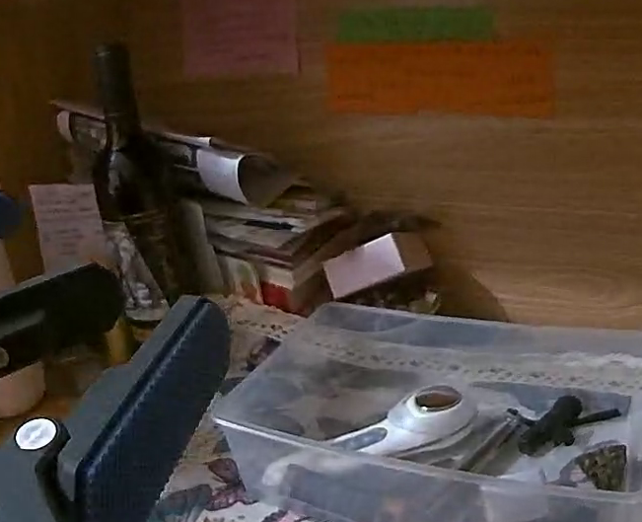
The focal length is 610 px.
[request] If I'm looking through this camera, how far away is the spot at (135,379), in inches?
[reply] I'd estimate 3.7 in.
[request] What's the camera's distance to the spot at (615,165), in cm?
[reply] It's roughly 44.3 cm from the lens.
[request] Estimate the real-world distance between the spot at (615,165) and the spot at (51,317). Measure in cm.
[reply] My estimate is 43.8 cm.
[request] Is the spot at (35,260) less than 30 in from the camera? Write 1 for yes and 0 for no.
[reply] 1
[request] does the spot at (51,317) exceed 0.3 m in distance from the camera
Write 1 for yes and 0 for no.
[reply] 0
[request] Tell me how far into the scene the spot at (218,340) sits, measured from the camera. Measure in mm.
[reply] It's about 115 mm away.
